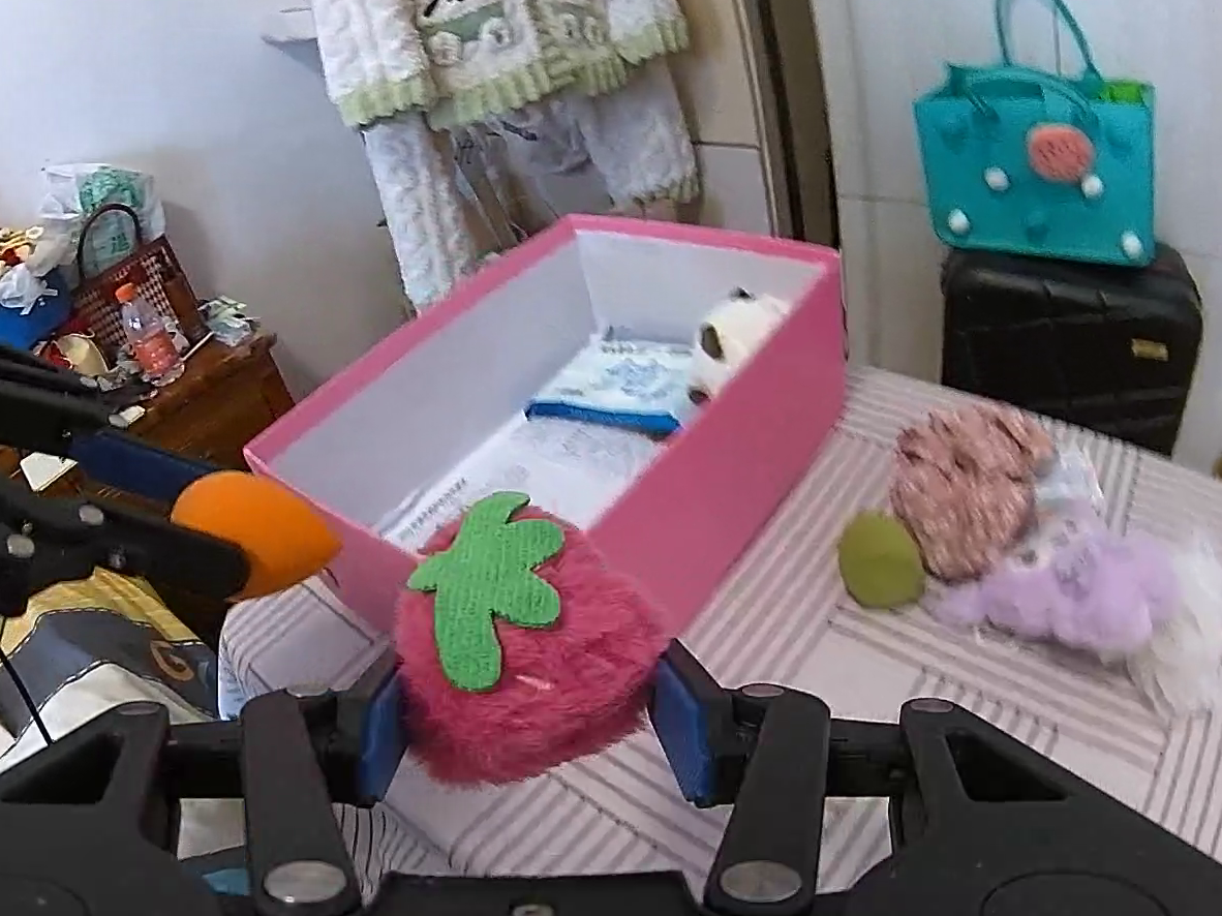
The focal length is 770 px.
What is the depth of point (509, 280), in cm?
49.2
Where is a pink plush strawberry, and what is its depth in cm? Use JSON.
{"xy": [532, 670], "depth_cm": 12.6}
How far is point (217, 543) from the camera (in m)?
0.200
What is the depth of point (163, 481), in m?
0.229
